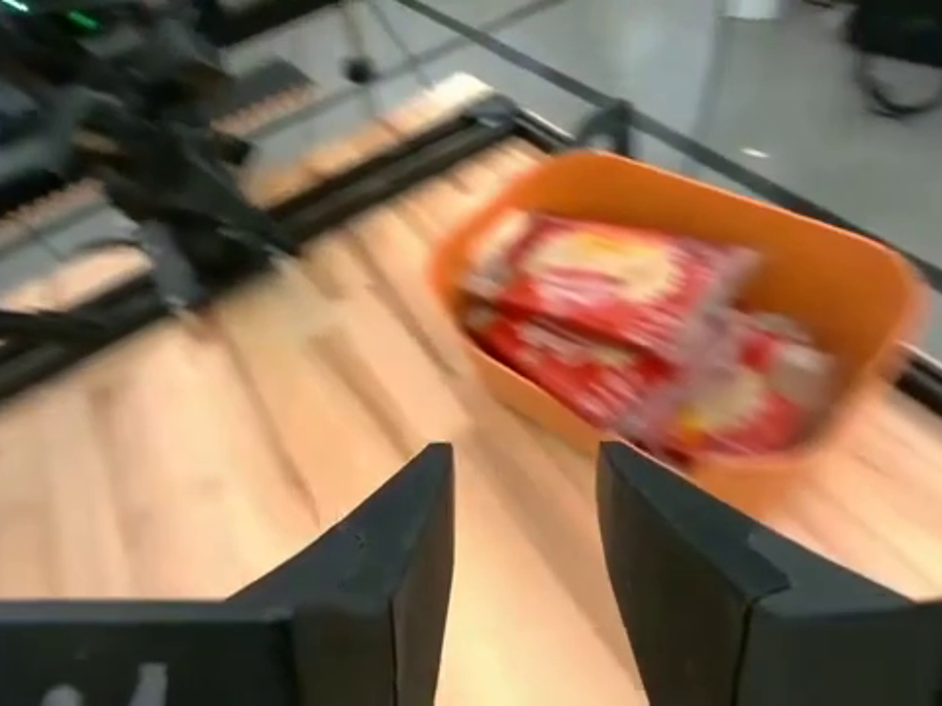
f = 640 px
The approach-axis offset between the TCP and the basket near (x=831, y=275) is 0.29 meters.
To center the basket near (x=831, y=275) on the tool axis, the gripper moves 0.21 meters to the right and 0.04 meters down.
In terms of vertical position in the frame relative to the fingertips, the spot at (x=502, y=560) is further down.
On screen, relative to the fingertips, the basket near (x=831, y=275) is higher.
